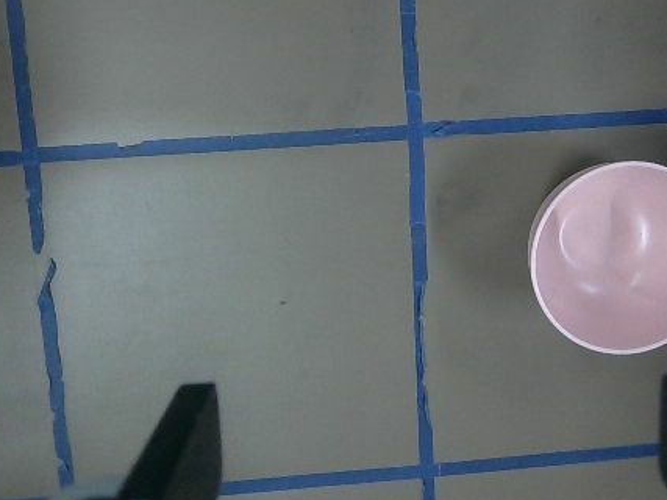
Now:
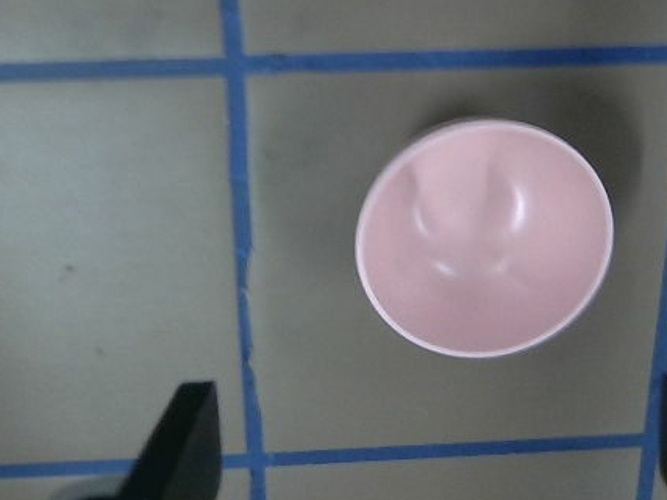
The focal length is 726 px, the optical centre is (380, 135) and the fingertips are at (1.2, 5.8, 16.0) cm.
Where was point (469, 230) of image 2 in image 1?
[601, 256]
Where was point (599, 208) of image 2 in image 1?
out of view
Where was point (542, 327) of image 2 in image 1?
out of view
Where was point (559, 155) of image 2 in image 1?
out of view
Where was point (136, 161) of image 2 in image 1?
[339, 211]
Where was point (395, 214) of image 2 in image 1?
[549, 244]
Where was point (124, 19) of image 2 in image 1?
[333, 99]
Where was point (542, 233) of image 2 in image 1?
[664, 253]
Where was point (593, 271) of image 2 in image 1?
out of view
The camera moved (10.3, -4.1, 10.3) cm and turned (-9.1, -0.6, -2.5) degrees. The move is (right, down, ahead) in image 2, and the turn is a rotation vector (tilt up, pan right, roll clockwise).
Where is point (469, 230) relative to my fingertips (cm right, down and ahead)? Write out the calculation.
Match in image 1: (601, 256)
Lens distortion: small
Corrected for the turn = (601, 256) rotated by (9.1, 0.6, 2.5) degrees = (603, 149)
Parallax in x = 603 - 469 = 134 px
Pixels from centre = 603 - 380 = 223 px
Depth = (focal length * move right - pixels from centre * move ahead) / parallax = (726 * 10.3 - 223 * 10.3) / 134 = (7477.8 - 2296.9) / 134 = 5180.9 / 134 = 38.7 cm
Right of the camera = (x - centre x) * depth / focal length = (469 - 380) * 38.7 / 726 = 4.7 cm
Down from the camera = (y - centre y) * depth / focal length = (230 - 135) * 38.7 / 726 = 5.1 cm
From the fingertips = (right, down, depth) - fingertips = (4.7, 5.1, 38.7) - (1.2, 5.8, 16.0) = (3.5, -0.7, 22.7) cm
Between the fingers? no
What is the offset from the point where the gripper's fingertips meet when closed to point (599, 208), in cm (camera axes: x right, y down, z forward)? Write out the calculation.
Match in image 1: out of view, so can't triangulate
Depth by eye: about 33.9 cm
Right of the camera = (x - centre x) * depth / focal length = (599 - 380) * 33.9 / 726 = 10.2 cm
Down from the camera = (y - centre y) * depth / focal length = (208 - 135) * 33.9 / 726 = 3.4 cm
From the fingertips = (right, down, depth) - fingertips = (10.2, 3.4, 33.9) - (1.2, 5.8, 16.0) = (9.0, -2.4, 17.9) cm
Between the fingers? no
